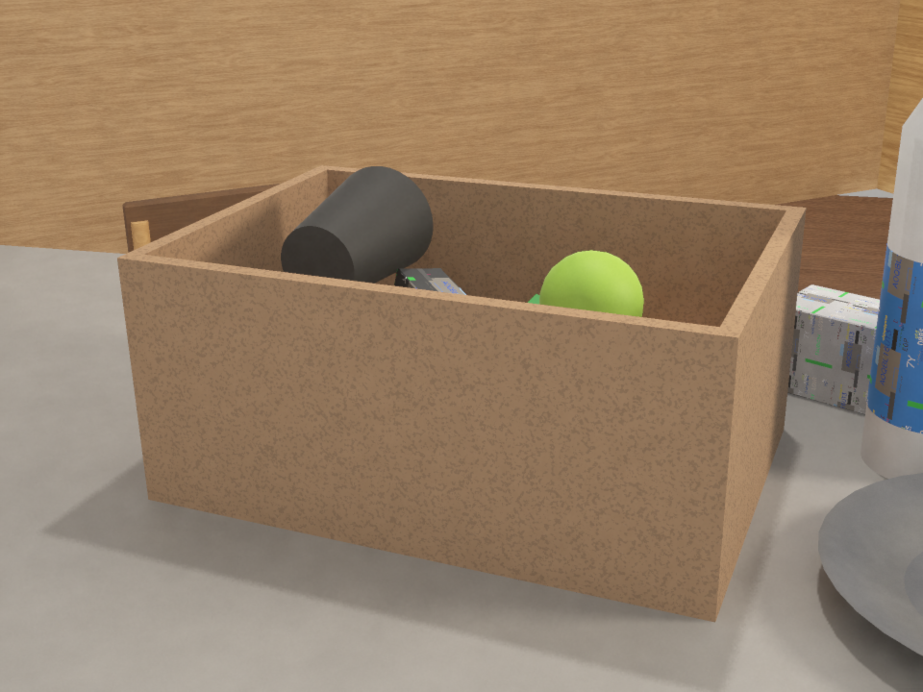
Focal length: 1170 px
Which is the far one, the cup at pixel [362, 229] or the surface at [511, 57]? The surface at [511, 57]
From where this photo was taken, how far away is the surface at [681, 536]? 638 millimeters
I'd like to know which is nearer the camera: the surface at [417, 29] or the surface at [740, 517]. The surface at [740, 517]
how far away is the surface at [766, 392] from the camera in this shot 733 millimeters
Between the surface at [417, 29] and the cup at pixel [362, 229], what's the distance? 3437 millimeters
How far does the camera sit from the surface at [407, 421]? 681 millimeters
